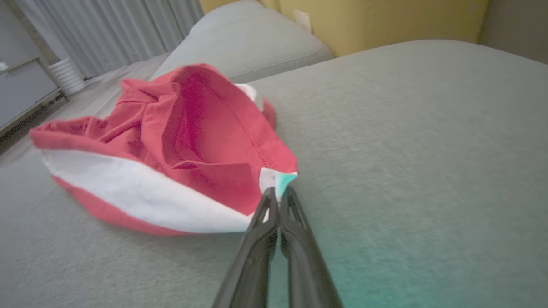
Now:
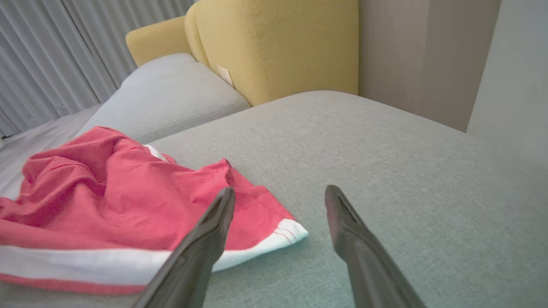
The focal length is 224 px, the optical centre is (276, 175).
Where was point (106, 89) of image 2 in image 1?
[173, 38]
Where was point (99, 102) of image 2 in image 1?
[166, 50]
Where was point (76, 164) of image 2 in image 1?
[173, 95]
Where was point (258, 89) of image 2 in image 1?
[350, 35]
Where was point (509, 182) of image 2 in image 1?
out of view
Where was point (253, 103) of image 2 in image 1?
[337, 53]
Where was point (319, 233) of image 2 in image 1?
[513, 228]
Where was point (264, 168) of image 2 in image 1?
[398, 125]
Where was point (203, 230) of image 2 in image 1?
on the gripper
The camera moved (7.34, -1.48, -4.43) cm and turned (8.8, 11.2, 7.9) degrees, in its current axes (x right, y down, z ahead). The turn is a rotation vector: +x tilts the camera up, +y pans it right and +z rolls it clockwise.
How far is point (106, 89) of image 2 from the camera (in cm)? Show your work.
Same point in image 1: (173, 38)
Lens distortion: small
Without the rotation = (173, 38) rotated by (-8.8, -11.2, -7.9) degrees = (108, 87)
Parallax in x = 108 - 106 = 2 px, too small to triangulate
Depth: about 302.6 cm
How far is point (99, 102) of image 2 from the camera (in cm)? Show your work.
Same point in image 1: (166, 50)
Lens distortion: small
Without the rotation = (166, 50) rotated by (-8.8, -11.2, -7.9) degrees = (100, 99)
Parallax in y = 99 - 102 = -3 px, too small to triangulate
Depth: about 304.7 cm
